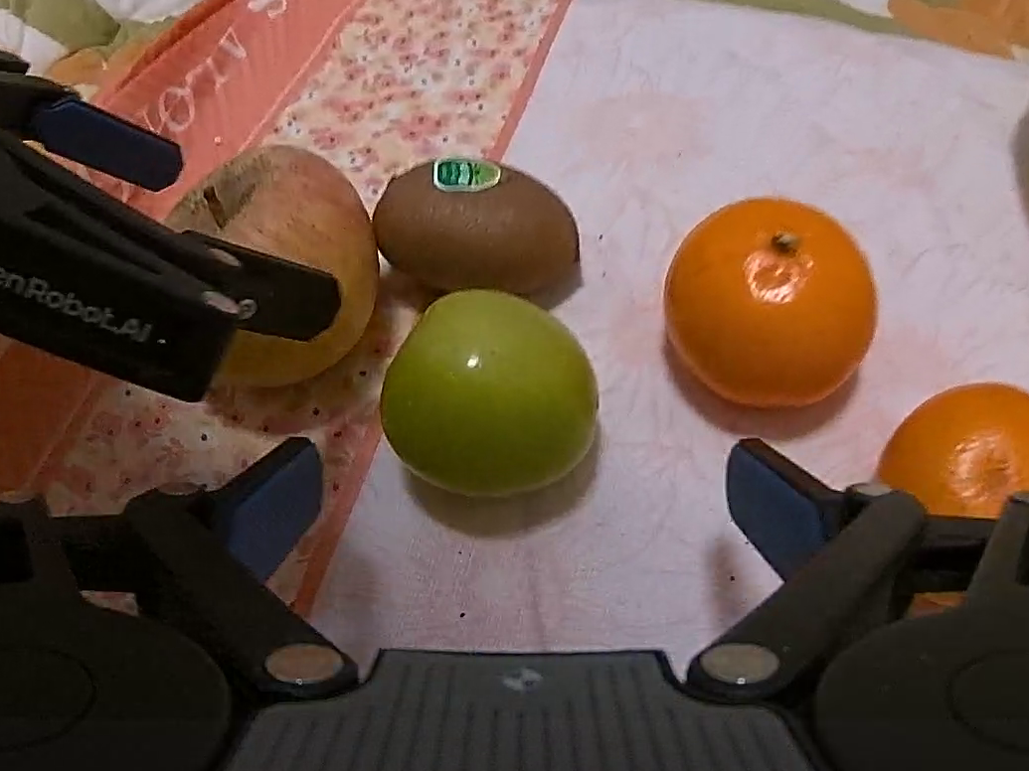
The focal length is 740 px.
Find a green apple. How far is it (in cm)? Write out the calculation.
Location: (488, 395)
Edge pixels: (398, 352), (590, 448)
Size in pixels = sqrt((590 - 398)^2 + (448 - 352)^2) = 215 px
Real size: about 5.4 cm
Depth = focal length * real size / size in pixels = 740 * 5.4 / 215 = 18.6 cm
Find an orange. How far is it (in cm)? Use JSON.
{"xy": [770, 301], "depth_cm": 18.2}
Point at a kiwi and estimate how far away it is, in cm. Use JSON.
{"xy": [460, 225], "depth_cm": 21.9}
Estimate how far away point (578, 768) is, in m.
0.05
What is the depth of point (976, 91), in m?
0.29
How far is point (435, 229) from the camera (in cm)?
22.0
